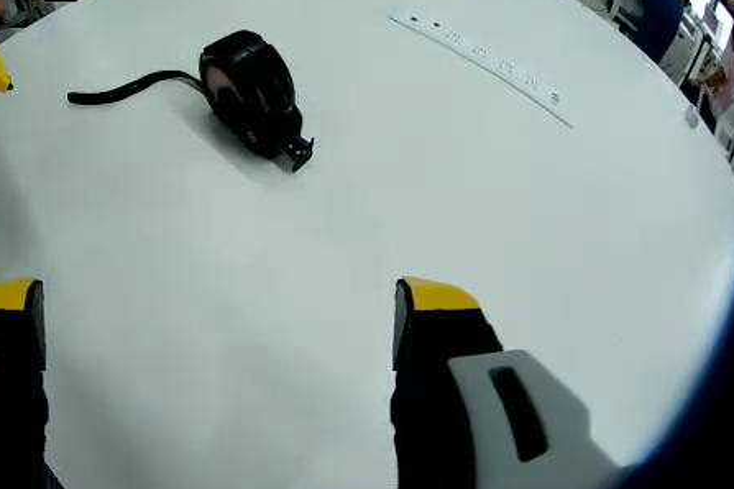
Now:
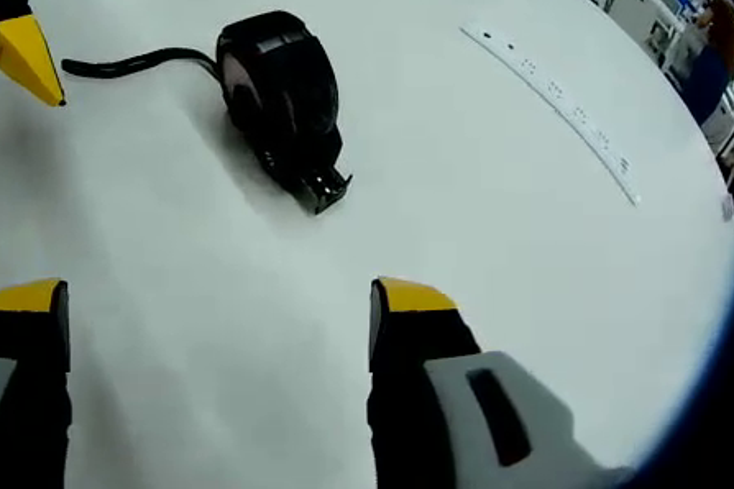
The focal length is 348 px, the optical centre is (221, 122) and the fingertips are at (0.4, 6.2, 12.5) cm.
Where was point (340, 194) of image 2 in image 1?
[308, 154]
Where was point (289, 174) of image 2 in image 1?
[269, 145]
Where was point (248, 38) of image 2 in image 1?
[225, 53]
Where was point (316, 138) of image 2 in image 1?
[283, 115]
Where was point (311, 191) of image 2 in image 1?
[286, 155]
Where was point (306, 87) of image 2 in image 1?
[270, 79]
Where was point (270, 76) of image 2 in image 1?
[244, 77]
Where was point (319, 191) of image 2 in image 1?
[293, 154]
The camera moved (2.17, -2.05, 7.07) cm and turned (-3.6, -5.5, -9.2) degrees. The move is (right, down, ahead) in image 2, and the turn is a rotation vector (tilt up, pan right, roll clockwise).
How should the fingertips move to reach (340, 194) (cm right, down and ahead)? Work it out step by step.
Match in image 1: (308, 154)
Lens distortion: small
With the camera's turn undone = (308, 154) rotated by (3.6, 5.5, 9.2) degrees = (339, 149)
Shift in y = 149 - 194 = -45 px
Pixels from centre = 149 - 122 = 27 px
Depth = (focal length × move down - pixels from centre × move ahead) / shift = (348 × (-2.05) - 27 × 7.07) / (-45) = (-713.4 - 190.89) / (-45) = -904.29 / (-45) = 20.1 cm
Right of the camera ≈ 7.3 cm
Down from the camera ≈ 4.4 cm
Offset = (right, down, depth) - fingertips = (7.3, 4.4, 20.1) - (0.4, 6.2, 12.5) = (6.9, -1.8, 7.6) cm
If I closed now, would that point be between the fingertips? no
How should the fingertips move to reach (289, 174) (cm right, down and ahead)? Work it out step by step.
Match in image 1: (269, 145)
Lens distortion: small
With the camera's turn undone = (269, 145) rotated by (3.6, 5.5, 9.2) degrees = (301, 134)
Shift in y = 134 - 174 = -40 px
Pixels from centre = 134 - 122 = 12 px
Depth = (focal length × move down - pixels from centre × move ahead) / shift = (348 × (-2.05) - 12 × 7.07) / (-40) = (-713.4 - 84.84) / (-40) = -798.24 / (-40) = 20.0 cm
Right of the camera ≈ 4.0 cm
Down from the camera ≈ 3.1 cm
Offset = (right, down, depth) - fingertips = (4.0, 3.1, 20.0) - (0.4, 6.2, 12.5) = (3.6, -3.1, 7.5) cm
If I closed now, would that point be between the fingertips? no
